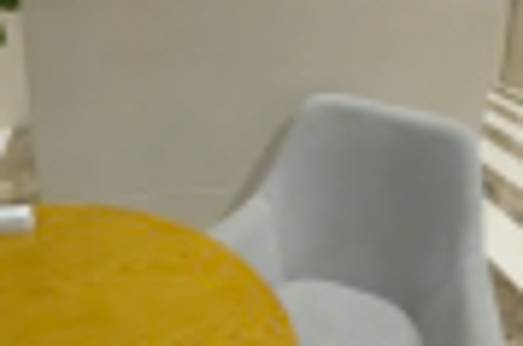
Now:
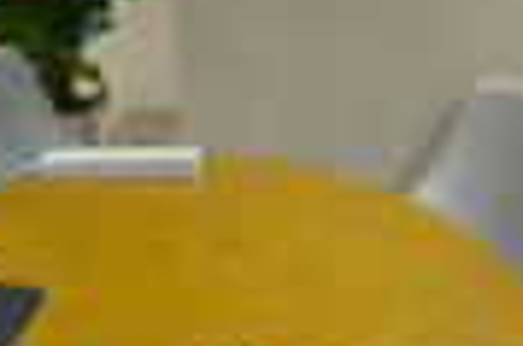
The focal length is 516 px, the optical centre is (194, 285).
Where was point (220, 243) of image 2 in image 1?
[33, 290]
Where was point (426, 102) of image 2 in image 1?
[260, 122]
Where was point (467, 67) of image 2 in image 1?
[299, 86]
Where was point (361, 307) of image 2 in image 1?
[123, 336]
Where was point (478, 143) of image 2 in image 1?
[305, 158]
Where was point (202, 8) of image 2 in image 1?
[48, 64]
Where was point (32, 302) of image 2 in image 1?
out of view
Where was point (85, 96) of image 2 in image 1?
out of view
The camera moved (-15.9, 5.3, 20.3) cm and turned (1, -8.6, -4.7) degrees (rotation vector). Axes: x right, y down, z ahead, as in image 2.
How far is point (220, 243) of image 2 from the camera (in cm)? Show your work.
Same point in image 1: (33, 290)
Lens distortion: too large to triangulate
Estimated depth ≈ 57.9 cm
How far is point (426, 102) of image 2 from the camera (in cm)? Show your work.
Same point in image 1: (260, 122)
Lens distortion: too large to triangulate
Estimated depth ≈ 115.0 cm
